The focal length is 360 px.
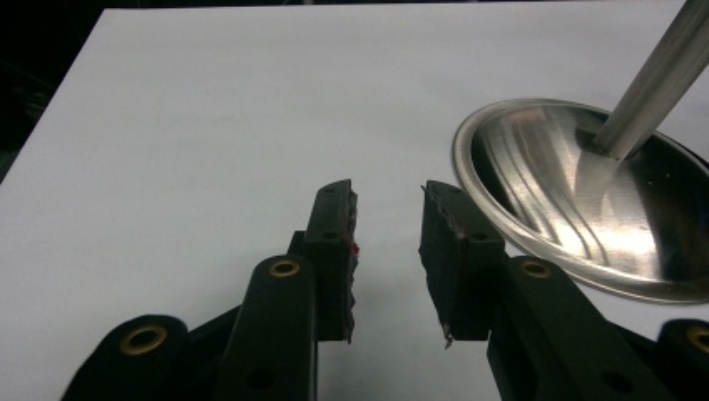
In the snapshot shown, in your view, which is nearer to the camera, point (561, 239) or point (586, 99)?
point (561, 239)

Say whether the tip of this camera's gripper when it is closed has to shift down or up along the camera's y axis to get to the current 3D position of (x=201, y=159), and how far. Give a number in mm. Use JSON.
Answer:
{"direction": "up", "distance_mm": 23}

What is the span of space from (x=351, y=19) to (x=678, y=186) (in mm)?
267

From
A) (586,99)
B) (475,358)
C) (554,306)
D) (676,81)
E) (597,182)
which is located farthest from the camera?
(586,99)

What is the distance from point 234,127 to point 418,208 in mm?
112

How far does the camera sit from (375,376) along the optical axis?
0.117m

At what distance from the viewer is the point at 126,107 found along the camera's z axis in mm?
211

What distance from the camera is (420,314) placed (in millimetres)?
133

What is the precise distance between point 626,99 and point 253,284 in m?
0.182

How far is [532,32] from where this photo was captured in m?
0.330

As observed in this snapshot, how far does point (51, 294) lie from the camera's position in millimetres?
129

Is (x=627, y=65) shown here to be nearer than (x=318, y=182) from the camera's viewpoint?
No

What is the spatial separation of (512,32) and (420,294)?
0.957ft

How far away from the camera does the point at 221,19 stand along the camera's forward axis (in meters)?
0.306

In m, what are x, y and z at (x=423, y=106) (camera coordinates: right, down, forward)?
(0.044, -0.061, 0.231)

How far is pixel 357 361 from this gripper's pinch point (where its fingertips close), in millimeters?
53

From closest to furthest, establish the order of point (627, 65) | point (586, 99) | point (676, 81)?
point (676, 81), point (586, 99), point (627, 65)

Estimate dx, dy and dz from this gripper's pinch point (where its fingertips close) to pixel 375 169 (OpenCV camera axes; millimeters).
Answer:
(1, -18, 75)

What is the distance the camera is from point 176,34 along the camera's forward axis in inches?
11.07

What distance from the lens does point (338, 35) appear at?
0.297 metres

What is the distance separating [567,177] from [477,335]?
0.439 ft

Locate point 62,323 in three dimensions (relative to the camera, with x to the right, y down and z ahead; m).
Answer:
(-0.099, 0.042, 0.122)

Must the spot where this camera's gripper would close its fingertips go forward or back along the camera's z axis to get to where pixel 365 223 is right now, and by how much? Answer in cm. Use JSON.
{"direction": "forward", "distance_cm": 5.0}

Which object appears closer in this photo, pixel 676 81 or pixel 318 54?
pixel 676 81

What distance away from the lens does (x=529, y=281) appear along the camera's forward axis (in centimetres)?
6.8

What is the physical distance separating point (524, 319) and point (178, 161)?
173 mm

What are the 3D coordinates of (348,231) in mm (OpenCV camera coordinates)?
(-1, 7, 82)
